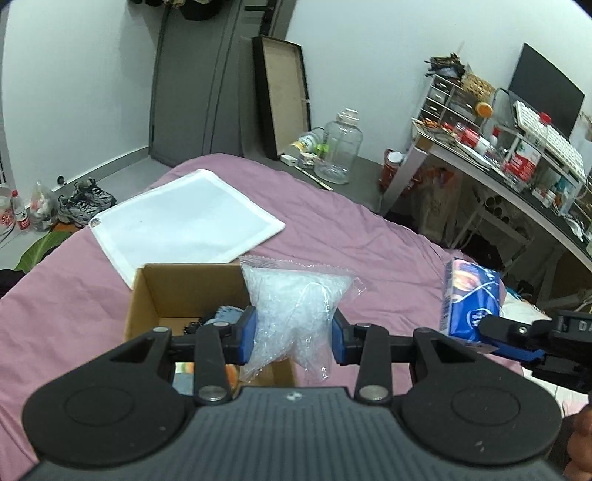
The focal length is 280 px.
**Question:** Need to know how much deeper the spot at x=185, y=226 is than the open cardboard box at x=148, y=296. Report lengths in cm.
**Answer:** 17.4 cm

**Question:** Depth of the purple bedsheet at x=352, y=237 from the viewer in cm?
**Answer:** 55.5 cm

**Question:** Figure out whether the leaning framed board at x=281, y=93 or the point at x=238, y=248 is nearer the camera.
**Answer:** the point at x=238, y=248

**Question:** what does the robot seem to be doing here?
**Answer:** packing or unpacking a cardboard box

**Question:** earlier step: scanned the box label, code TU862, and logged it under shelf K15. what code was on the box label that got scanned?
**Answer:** the box label code was TU862.

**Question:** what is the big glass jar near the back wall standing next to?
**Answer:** the leaning framed board

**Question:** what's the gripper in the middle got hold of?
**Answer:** a clear plastic bag

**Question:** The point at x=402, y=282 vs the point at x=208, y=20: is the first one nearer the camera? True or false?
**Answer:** true

